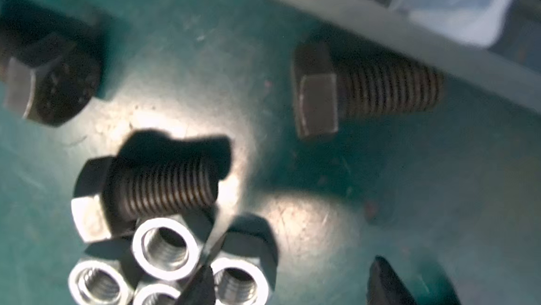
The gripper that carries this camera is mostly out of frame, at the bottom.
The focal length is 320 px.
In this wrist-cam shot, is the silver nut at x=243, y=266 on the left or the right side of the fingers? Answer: left
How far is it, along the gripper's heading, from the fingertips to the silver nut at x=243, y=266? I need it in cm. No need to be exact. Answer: 1 cm
